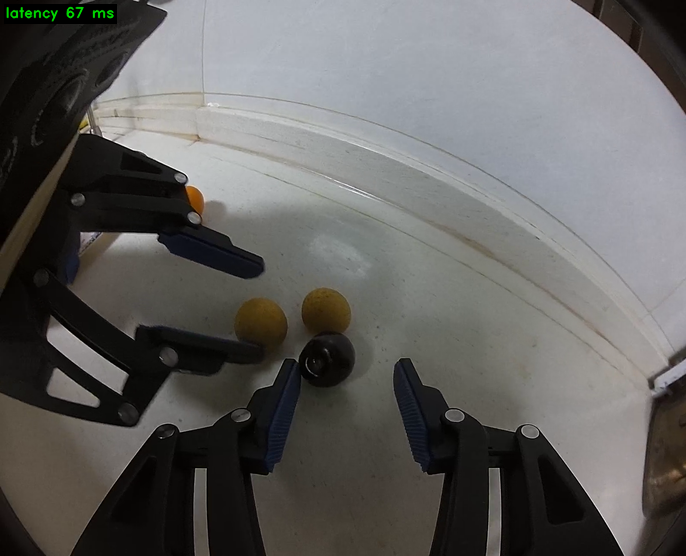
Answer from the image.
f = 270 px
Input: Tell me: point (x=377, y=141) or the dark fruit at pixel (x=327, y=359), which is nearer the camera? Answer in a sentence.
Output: That's the dark fruit at pixel (x=327, y=359).
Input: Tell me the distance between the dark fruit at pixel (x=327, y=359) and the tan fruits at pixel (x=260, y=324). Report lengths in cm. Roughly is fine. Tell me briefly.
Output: Approximately 4 centimetres.
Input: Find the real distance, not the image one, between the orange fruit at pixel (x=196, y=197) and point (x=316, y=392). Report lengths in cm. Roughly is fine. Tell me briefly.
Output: About 15 centimetres, straight-line.
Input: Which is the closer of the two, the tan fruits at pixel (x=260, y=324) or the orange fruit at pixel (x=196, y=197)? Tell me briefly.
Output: The tan fruits, I think.
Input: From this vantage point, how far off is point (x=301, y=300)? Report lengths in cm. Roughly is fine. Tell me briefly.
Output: 16 centimetres or so.
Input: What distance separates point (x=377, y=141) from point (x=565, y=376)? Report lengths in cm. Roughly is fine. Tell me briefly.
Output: Close to 25 centimetres.
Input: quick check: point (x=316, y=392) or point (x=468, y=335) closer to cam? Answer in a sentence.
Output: Point (x=316, y=392) is nearer.
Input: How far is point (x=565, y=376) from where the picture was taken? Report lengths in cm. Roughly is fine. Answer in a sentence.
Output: I'd estimate 15 centimetres.
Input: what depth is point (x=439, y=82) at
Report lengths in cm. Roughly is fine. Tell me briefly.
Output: 15 centimetres or so.
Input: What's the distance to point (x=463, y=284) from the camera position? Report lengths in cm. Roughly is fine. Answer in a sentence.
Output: Its depth is about 18 centimetres.
